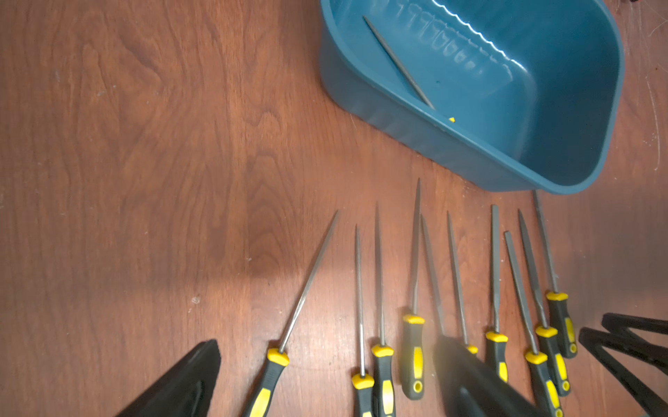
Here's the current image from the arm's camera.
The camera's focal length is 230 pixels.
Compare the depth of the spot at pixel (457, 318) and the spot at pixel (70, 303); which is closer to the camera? Of the spot at pixel (70, 303) and the spot at pixel (457, 318), the one nearer the lens is the spot at pixel (70, 303).
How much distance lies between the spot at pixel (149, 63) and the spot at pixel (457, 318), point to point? Measured in 3D, the distance from the spot at pixel (149, 63) to the spot at pixel (457, 318) is 12.8 inches.
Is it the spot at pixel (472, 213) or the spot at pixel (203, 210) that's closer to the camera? The nearer to the camera, of the spot at pixel (472, 213) and the spot at pixel (203, 210), is the spot at pixel (203, 210).
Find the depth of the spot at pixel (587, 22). In camera coordinates, the spot at pixel (587, 22) has a depth of 7.7 inches.
